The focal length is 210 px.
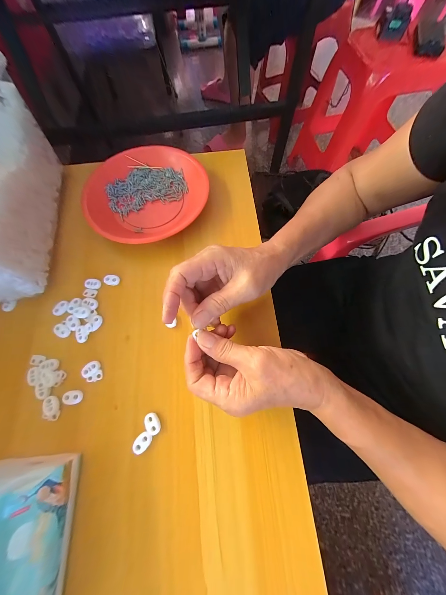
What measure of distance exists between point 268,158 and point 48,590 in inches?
55.42

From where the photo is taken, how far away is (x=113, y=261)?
30.1 centimetres

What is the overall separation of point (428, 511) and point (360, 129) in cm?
104.9

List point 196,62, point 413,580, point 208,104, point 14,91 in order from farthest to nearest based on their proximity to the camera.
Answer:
point 196,62, point 208,104, point 413,580, point 14,91

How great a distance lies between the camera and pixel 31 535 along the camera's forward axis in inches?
6.75

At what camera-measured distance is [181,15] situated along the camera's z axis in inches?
51.05

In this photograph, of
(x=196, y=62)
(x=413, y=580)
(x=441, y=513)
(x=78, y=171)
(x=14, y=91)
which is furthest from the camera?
(x=196, y=62)

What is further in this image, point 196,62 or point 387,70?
point 196,62

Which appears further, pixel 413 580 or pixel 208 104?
pixel 208 104

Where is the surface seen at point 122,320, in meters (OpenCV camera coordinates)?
(-0.136, 0.031, 0.279)

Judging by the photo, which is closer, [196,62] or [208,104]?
[208,104]

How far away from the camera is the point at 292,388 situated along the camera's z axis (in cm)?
17.8

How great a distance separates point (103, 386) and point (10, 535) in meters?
0.121

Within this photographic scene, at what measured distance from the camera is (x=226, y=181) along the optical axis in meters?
0.358

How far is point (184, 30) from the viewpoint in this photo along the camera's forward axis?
145.2cm

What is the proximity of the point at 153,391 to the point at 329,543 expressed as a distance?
0.784 metres

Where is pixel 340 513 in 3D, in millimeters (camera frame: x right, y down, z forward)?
(352, 647, 619)

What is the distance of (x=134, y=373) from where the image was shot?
25.7 centimetres

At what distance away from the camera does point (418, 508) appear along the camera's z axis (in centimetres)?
18.5

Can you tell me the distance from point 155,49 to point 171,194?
4.276ft

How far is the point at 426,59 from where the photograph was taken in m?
0.600

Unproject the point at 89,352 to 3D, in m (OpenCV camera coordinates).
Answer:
(-0.171, 0.071, 0.265)

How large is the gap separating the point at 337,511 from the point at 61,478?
31.69 inches
